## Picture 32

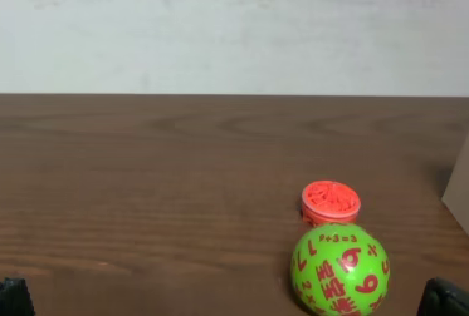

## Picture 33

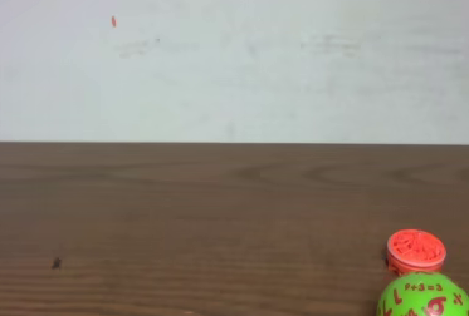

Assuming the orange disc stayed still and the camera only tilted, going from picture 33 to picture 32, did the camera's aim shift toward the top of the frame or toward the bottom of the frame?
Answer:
toward the bottom of the frame
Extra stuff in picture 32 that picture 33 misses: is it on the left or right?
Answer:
right
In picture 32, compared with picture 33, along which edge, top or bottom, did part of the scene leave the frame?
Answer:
top
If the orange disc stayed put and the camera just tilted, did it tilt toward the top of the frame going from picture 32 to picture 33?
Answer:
yes
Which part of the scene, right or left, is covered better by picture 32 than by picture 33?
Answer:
right
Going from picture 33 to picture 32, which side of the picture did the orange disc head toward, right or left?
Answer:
left
